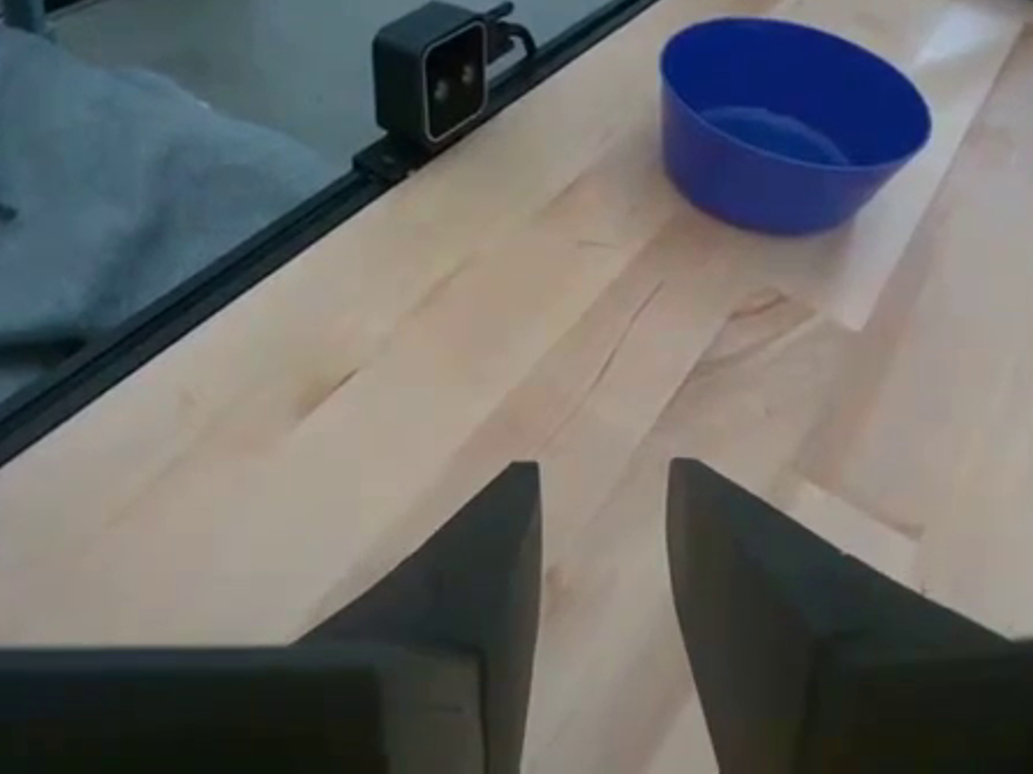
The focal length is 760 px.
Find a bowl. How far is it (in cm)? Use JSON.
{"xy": [793, 114], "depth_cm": 37.7}
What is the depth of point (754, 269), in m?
0.31
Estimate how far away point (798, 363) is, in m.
0.28
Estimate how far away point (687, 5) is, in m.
0.46
